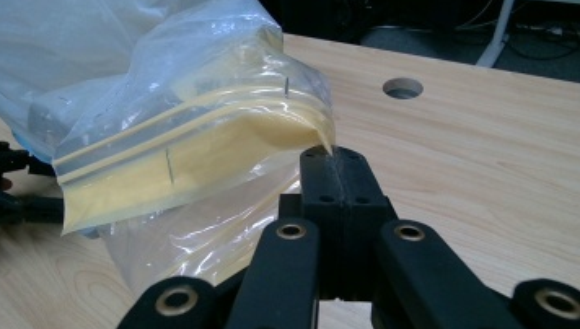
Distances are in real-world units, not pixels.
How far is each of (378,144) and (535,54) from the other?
165.6cm

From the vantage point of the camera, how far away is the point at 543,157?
0.332 m

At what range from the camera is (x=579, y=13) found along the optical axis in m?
1.658

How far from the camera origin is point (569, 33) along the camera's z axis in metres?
1.627

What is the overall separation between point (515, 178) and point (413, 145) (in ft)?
0.323

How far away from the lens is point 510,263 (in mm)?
264

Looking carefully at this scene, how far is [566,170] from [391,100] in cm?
19.1

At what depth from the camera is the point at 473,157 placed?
0.345 m

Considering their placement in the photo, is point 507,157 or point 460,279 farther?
point 507,157

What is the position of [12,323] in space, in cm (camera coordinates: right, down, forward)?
(-22.2, 12.7, 28.9)

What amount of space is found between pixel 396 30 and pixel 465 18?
337mm

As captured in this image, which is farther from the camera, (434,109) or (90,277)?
(434,109)

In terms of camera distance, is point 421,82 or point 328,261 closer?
point 328,261

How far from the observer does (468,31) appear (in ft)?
5.791

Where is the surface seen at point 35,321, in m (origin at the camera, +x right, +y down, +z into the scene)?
(-0.203, 0.125, 0.287)

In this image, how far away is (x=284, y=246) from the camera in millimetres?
69

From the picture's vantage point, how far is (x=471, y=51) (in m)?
1.642
